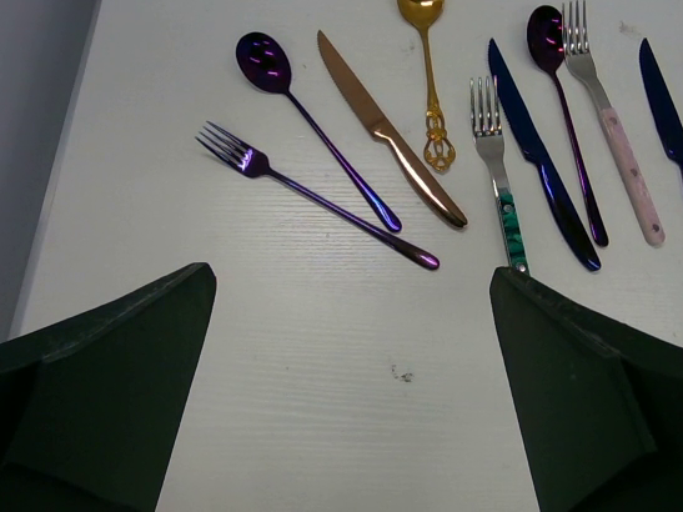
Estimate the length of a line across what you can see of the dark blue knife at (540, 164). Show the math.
Physical size ≈ 19.7 cm
Edge pixels: (488, 56), (592, 269)
Size in pixels = √((592 - 488)² + (269 - 56)²) = 237 px
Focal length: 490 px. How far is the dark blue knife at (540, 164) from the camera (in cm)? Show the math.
Depth = focal length × physical size / size in pixels = 490 × 19.7 / 237 = 40.7 cm
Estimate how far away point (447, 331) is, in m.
0.35
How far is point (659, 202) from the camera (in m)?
0.38
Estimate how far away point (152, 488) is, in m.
0.11
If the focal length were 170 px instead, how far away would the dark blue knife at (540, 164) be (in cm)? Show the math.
Depth = focal length × physical size / size in pixels = 170 × 19.7 / 237 = 14.1 cm
